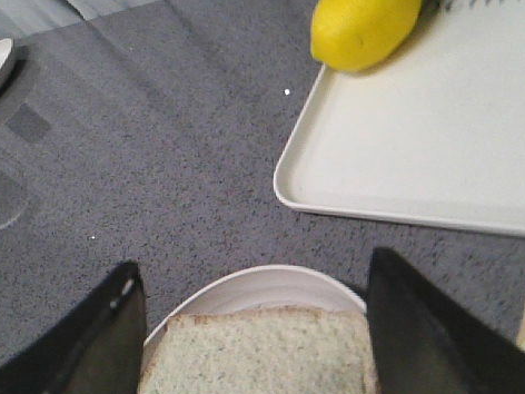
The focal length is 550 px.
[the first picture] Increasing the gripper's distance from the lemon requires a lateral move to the left.
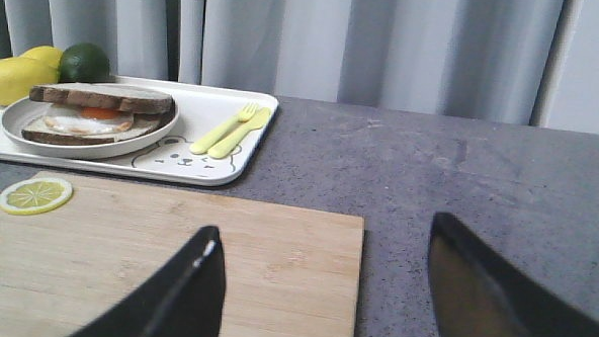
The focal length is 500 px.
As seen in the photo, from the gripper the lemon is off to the left.
